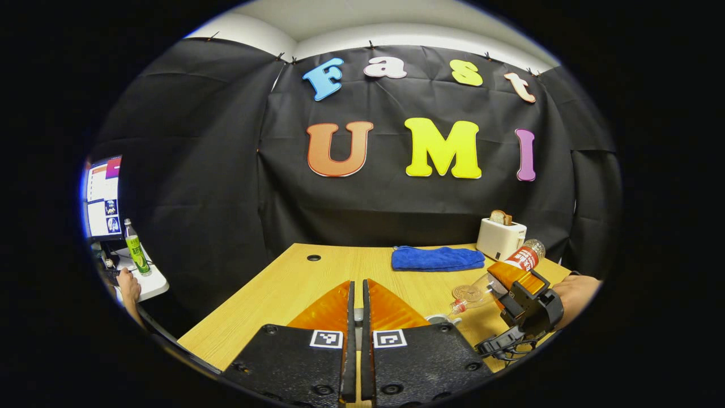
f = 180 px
point <474, 109> / point <387, 245> distance (metres) = 0.863
point <474, 109> depth (from camera) (metres) = 0.632
point <357, 258> z-depth (metres) = 0.645
